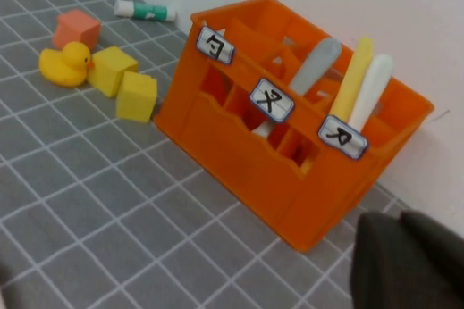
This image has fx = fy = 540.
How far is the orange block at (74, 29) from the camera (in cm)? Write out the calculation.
True size ≈ 4.6 cm
Edges: (56, 29), (99, 29)
Size in pixels = 99 − 56 = 43 px
Depth = focal length × true size / size in pixels = 540 × 4.6 / 43 = 57.8 cm
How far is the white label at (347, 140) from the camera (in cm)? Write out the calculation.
True size ≈ 3.6 cm
Edges: (322, 124), (364, 151)
Size in pixels = √((364 − 322)² + (151 − 124)²) = 50 px
Depth = focal length × true size / size in pixels = 540 × 3.6 / 50 = 38.9 cm
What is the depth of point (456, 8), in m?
0.496
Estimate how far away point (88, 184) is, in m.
0.448
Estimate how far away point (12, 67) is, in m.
0.536
